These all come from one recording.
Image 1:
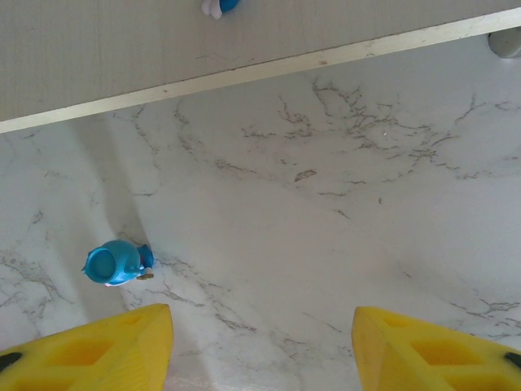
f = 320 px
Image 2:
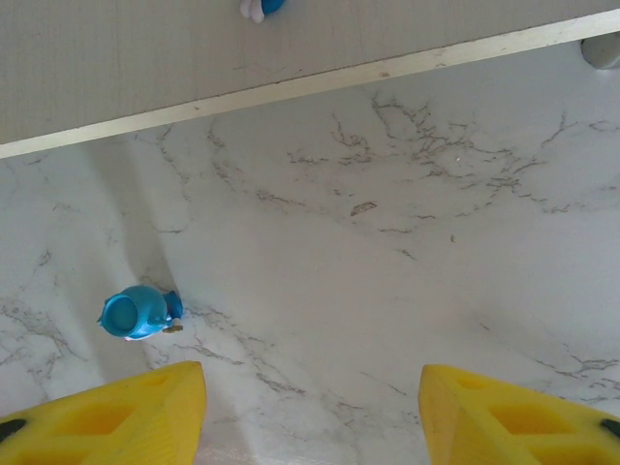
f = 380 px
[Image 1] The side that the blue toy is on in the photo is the left.
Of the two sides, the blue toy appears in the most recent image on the left.
